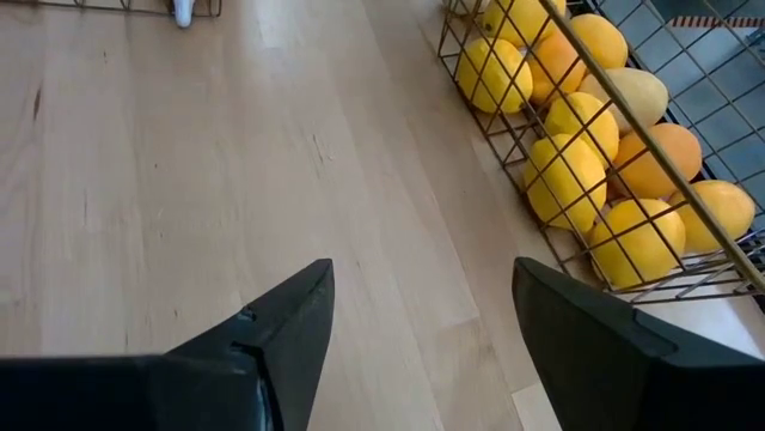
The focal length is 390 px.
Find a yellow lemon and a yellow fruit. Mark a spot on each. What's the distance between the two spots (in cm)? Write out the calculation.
Yellow lemon: pixel (506, 55), depth ≈ 29.8 cm
Yellow fruit: pixel (729, 202), depth ≈ 27.5 cm
Difference across the image ≈ 19.1 cm
Depth difference = 29.8 - 27.5 = 2.3 cm
Total distance = √(difference across the image² + depth difference²) = √(19.1² + 2.3²) = 19.2 cm
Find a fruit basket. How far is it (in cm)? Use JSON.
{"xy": [610, 144], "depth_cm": 28.2}
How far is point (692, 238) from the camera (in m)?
0.28
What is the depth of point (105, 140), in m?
0.24
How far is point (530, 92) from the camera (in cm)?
30.5
